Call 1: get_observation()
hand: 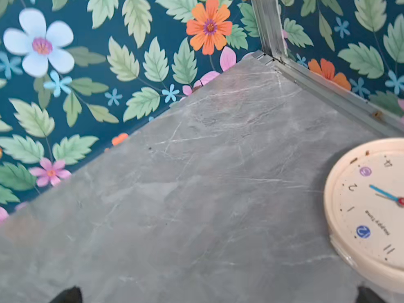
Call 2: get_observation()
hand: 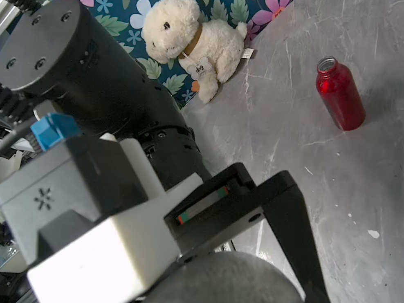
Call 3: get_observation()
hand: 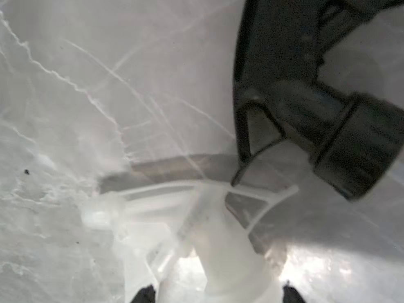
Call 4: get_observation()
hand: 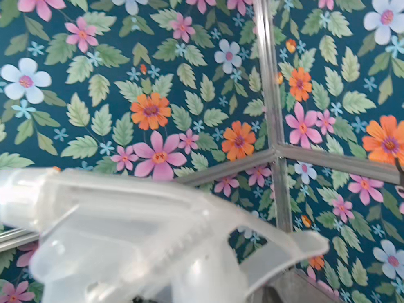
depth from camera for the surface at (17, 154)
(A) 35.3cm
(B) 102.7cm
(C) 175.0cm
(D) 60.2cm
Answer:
(D) 60.2cm
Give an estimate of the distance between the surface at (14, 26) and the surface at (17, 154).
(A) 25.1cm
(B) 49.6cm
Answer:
(A) 25.1cm
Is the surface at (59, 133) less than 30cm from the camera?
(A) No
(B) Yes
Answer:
(A) No
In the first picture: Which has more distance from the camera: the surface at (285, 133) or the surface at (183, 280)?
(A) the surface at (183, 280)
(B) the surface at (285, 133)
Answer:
(B) the surface at (285, 133)
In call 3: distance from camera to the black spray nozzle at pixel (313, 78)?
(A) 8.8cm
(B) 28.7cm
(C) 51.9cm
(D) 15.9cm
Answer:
(A) 8.8cm
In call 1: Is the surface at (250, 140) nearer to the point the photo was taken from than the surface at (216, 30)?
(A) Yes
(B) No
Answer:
(A) Yes
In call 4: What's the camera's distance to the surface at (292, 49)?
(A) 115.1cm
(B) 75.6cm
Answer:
(B) 75.6cm
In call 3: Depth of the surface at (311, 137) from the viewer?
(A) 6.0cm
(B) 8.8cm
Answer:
(B) 8.8cm
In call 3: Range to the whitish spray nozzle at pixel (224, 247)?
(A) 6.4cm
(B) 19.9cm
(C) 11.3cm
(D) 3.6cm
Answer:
(C) 11.3cm
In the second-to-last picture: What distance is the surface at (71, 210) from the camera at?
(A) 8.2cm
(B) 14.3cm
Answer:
(B) 14.3cm
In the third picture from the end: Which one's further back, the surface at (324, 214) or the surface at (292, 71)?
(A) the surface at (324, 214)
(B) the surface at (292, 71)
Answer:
(B) the surface at (292, 71)
